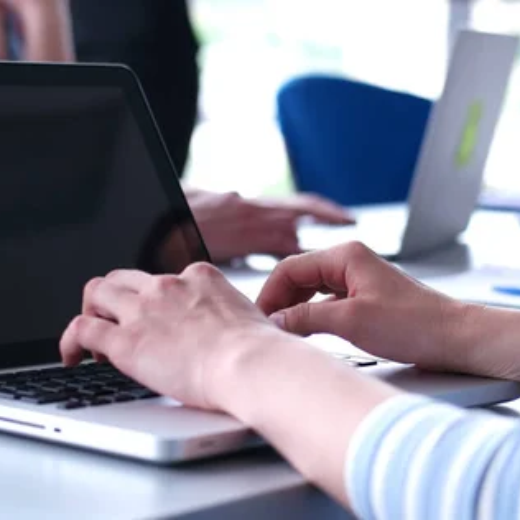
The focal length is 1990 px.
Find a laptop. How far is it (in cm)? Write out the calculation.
Position in the image: (440, 158)
Opposite edges: (380, 254), (515, 37)
Apparent size = √((515 − 380)² + (254 − 37)²) = 256 px
Actual size ≈ 26.3 cm
Depth = focal length × actual size / apparent size = 1990 × 26.3 / 256 = 204.4 cm
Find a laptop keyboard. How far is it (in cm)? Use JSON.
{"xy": [74, 384], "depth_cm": 129.3}
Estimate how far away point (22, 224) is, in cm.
146.0
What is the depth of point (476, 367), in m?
1.346
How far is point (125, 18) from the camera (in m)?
2.699
